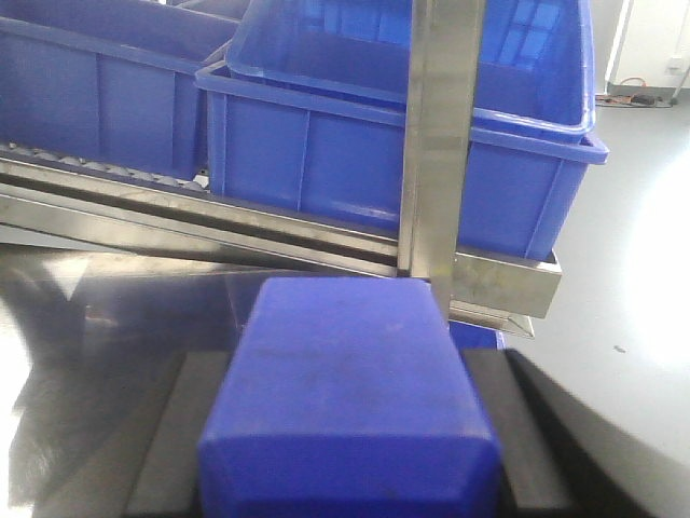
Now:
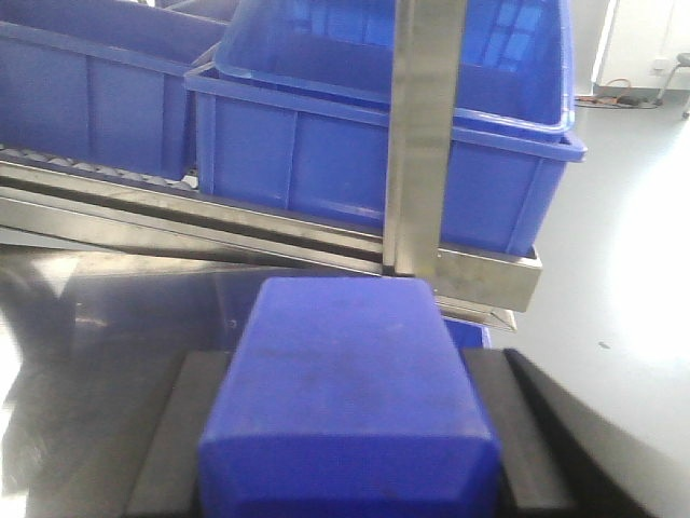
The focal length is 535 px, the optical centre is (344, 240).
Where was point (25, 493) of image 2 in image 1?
[31, 503]
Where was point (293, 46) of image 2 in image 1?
[306, 45]
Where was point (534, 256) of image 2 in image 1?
[553, 261]
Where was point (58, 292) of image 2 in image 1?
[69, 294]
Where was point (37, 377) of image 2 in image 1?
[45, 382]
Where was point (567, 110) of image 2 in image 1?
[588, 110]
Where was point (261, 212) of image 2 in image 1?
[273, 213]
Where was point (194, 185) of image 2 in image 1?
[205, 185]
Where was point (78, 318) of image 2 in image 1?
[88, 321]
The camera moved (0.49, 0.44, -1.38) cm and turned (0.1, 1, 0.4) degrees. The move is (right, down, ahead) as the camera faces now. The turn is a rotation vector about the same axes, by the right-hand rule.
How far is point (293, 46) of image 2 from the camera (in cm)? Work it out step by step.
Same point in image 1: (306, 45)
Lens distortion: small
Without the rotation = (306, 45) rotated by (-0.1, -1, -0.4) degrees = (295, 46)
Disparity in x = 295 - 293 = 2 px, too small to triangulate
Estimated depth ~ 87.8 cm
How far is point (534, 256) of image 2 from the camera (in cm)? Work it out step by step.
Same point in image 1: (553, 261)
Lens distortion: small
Without the rotation = (553, 261) rotated by (-0.1, -1, -0.4) degrees = (542, 260)
Disparity in x = 542 - 534 = 8 px, too small to triangulate
Estimated depth ~ 66.9 cm
